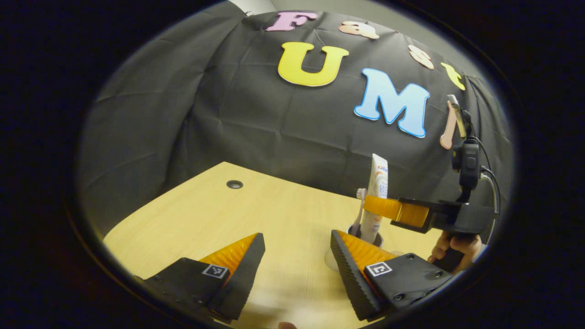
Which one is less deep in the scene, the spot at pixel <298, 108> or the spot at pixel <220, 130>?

the spot at pixel <298, 108>

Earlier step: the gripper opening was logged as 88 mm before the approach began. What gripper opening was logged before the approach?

88 mm

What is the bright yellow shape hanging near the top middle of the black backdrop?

It is a large letter U.

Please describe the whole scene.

A gripper with black and orange fingers reaches over a pale wooden table. On the right, a hand holds a second device with an orange fingertip next to a white upright item. Behind the table hangs a black cloth decorated with colorful letters.

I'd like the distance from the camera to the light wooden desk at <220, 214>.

around 407 mm

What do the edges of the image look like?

The edges are dark, with the scene showing inside a rounded fisheye view.

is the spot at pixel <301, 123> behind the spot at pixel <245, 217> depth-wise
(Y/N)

Y

